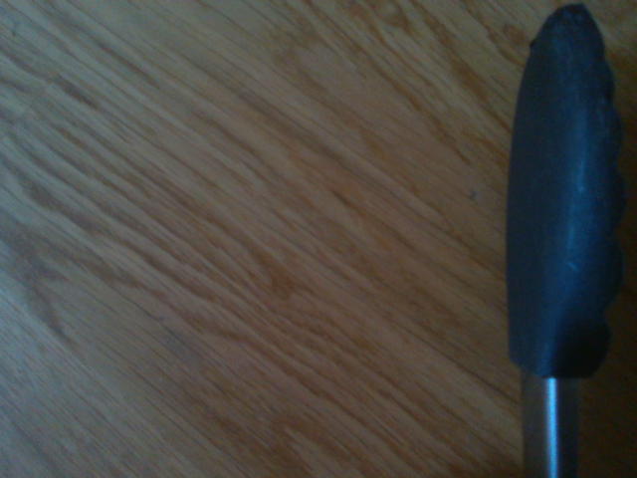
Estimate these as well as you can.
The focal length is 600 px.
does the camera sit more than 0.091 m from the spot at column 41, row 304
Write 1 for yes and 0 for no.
1
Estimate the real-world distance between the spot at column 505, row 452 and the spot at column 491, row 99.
About 0.088 m, straight-line.
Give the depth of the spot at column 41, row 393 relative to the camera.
Somewhere near 0.149 m.
